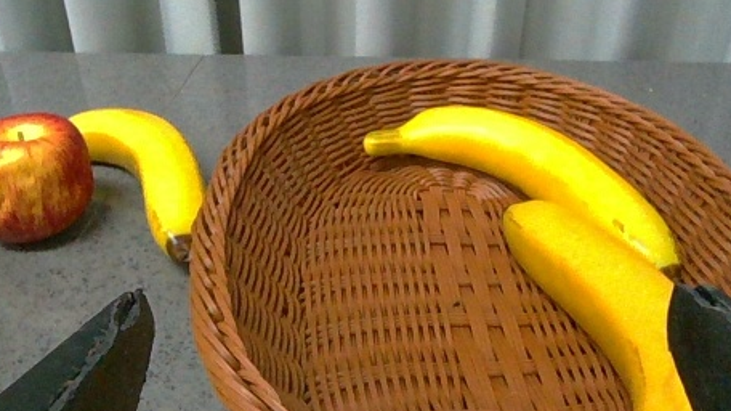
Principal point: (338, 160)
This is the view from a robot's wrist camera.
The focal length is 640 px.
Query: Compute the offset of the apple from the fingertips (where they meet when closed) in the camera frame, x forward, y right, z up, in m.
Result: (0.237, -0.174, 0.019)
